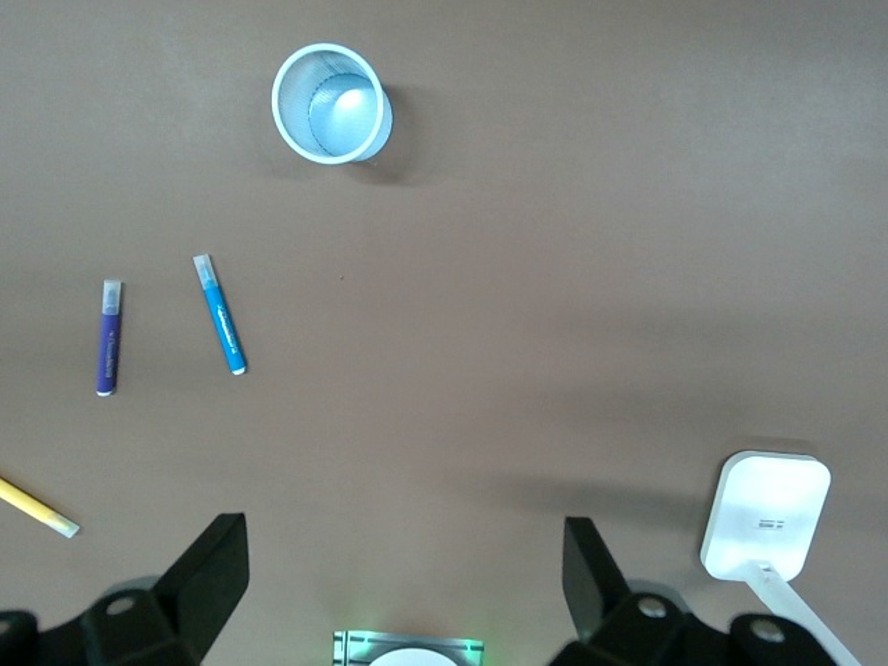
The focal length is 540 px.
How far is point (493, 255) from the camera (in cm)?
55.5
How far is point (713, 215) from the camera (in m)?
0.542
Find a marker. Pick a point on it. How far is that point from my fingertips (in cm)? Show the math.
Where the fingertips would meet: pixel (412, 530), depth ≈ 16.4 cm
Marker: pixel (214, 297), depth ≈ 56.1 cm
Forward = object depth − fingertip depth = 56.1 − 16.4 = 39.7 cm
Right of the fingertips ≈ -23.3 cm
Down from the fingertips ≈ -9.9 cm
Distance = √(forward² + right² + down²) = √(39.7² + (-23.3)² + (-9.9)²) = 47.1 cm
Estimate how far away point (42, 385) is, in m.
0.598
